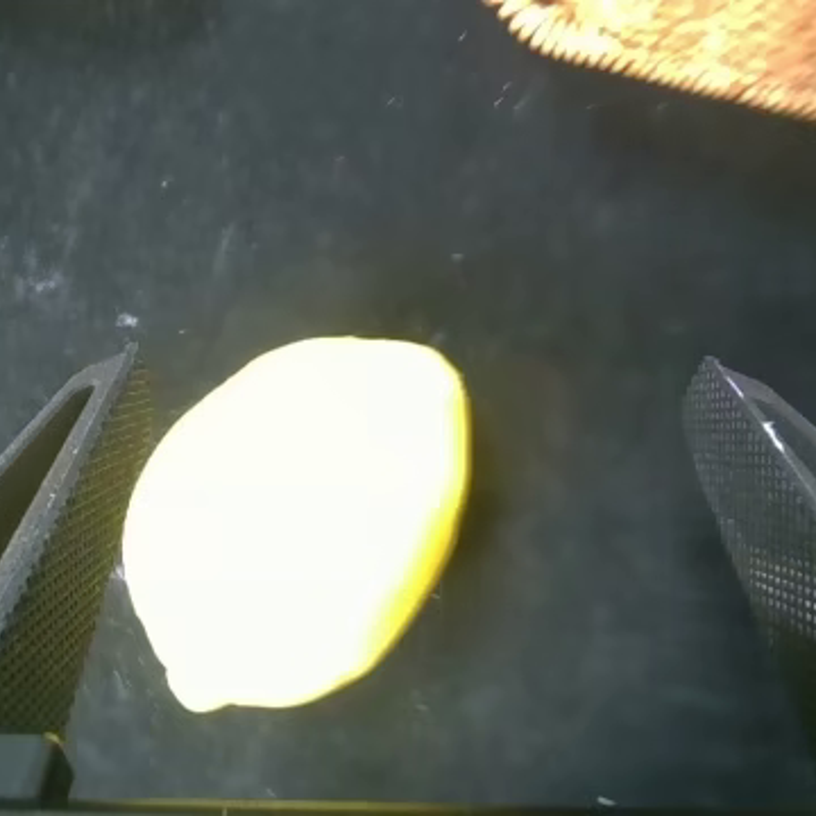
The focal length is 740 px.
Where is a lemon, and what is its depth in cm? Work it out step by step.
Pixel: (304, 477)
Endpoints: (295, 343), (295, 703)
Apparent size = 703 - 343 = 360 px
Actual size ≈ 7.3 cm
Distance = focal length * actual size / apparent size = 740 * 7.3 / 360 = 15.0 cm
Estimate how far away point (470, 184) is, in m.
0.19
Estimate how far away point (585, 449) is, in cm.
18.4
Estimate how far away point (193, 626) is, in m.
0.14
